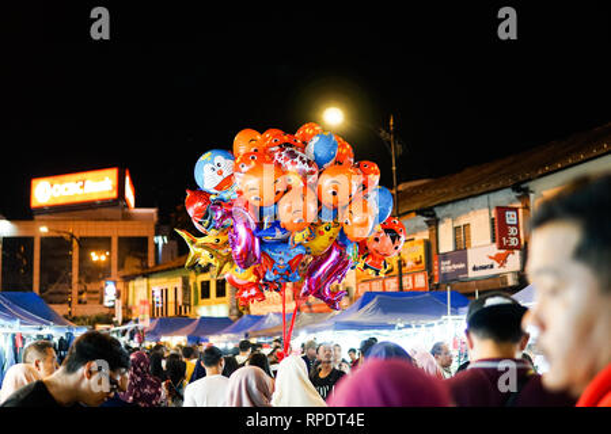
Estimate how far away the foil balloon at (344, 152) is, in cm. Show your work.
Opposite edges: (340, 136), (341, 164)
Physical size ≈ 35.3 cm
Size in the image = √((341 - 340)² + (164 - 136)²) = 28 px
Focal length ≈ 670 px
Depth = focal length × physical size / size in the image = 670 × 35.3 / 28 = 844.7 cm
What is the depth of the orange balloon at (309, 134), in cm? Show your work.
Opposite edges: (297, 139), (318, 124)
Physical size ≈ 32.9 cm
Size in the image = √((318 - 297)² + (139 - 124)²) = 26 px
Depth = focal length × physical size / size in the image = 670 × 32.9 / 26 = 847.8 cm
